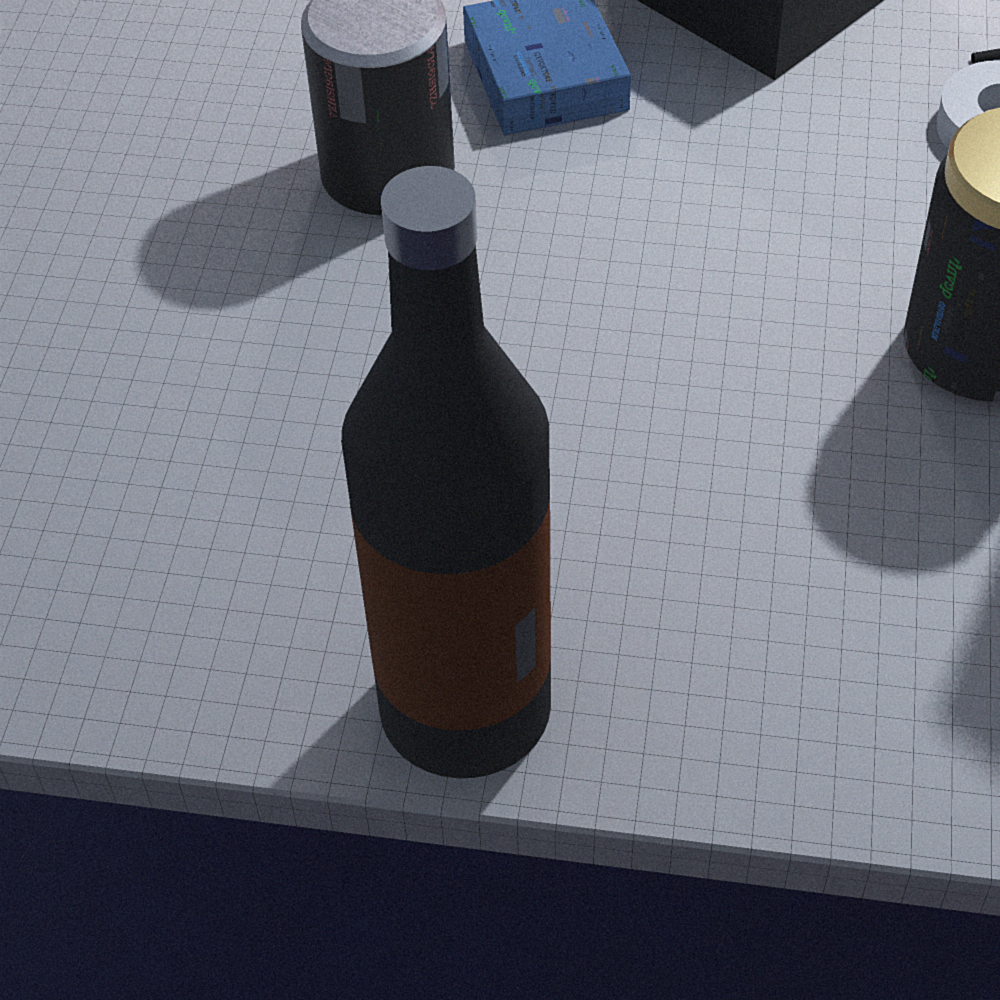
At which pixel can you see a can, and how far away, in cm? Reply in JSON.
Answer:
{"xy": [377, 93], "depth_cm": 95.6}

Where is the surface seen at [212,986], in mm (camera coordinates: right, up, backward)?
(-254, -430, -1677)

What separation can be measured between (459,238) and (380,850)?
1229 millimetres

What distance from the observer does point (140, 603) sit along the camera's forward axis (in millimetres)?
875

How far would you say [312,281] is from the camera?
1.000 metres

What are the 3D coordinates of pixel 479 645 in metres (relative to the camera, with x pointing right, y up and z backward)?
(-0.008, -0.056, -0.735)

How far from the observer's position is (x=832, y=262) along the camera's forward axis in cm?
99.9

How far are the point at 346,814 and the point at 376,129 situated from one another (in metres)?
0.362

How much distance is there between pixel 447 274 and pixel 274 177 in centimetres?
46.7

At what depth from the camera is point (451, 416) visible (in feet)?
2.132

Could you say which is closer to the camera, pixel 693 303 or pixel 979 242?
pixel 979 242

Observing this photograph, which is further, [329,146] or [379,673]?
[329,146]

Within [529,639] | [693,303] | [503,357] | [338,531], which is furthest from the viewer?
[693,303]

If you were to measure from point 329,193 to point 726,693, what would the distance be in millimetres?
372

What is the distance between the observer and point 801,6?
3.488 ft

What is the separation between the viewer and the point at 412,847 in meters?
1.756

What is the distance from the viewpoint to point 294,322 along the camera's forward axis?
98.2 centimetres

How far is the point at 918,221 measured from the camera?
1.017m
